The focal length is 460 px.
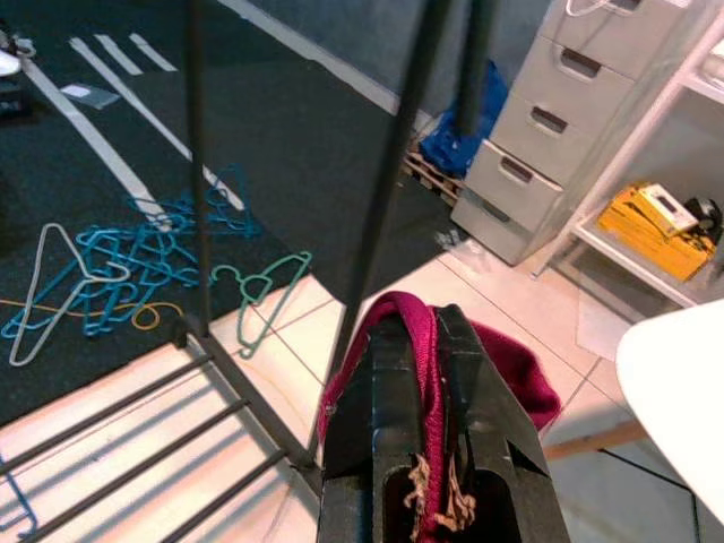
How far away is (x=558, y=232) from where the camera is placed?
1548 mm

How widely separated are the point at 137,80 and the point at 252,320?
42.92 inches

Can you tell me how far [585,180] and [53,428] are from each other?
1.424 metres

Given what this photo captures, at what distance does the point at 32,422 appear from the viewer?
0.754 metres

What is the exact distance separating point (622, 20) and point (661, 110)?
0.805 ft

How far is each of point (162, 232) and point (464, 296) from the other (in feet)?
2.634

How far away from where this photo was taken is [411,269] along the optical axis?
1.280m

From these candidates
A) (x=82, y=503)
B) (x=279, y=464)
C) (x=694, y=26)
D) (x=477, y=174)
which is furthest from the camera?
(x=477, y=174)

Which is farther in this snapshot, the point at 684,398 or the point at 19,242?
the point at 19,242

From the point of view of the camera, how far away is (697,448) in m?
0.573

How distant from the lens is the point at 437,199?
155.4cm

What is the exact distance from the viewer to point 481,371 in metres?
0.071

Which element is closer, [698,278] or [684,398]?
[684,398]

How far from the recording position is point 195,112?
0.575 meters

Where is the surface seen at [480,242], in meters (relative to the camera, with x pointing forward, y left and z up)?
(1.464, -0.375, 0.067)

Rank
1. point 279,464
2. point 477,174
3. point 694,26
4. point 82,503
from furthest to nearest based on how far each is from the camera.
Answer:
1. point 477,174
2. point 694,26
3. point 279,464
4. point 82,503

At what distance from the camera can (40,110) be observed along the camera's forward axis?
1.316m

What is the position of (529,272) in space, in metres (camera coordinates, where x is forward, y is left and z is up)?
(1.434, -0.525, -0.027)

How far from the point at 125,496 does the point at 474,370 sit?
2.745 ft

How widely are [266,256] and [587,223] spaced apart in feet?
3.117

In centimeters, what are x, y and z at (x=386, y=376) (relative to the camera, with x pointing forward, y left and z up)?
(7.0, -0.3, -1.7)

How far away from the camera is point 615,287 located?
4.892ft
